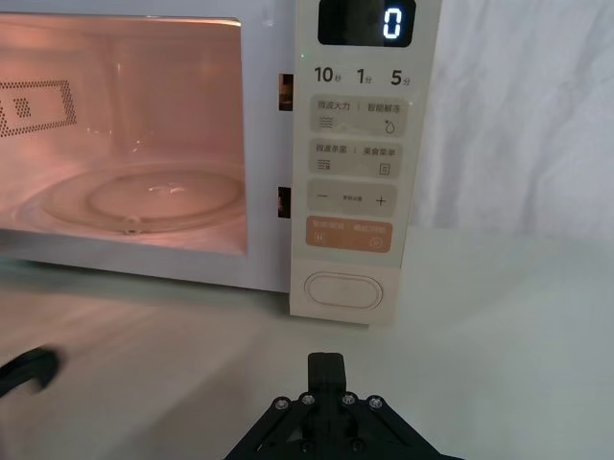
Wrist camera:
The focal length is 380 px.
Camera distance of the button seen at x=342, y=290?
Estimated at 27.9 centimeters.
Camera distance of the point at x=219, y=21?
Estimated at 22.0 centimeters.
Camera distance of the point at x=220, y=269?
Estimated at 32.0 centimeters.
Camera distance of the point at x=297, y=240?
Estimated at 26.8 centimeters.
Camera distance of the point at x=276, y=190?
Estimated at 26.4 centimeters.
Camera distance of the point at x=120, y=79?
Estimated at 53.7 centimeters.
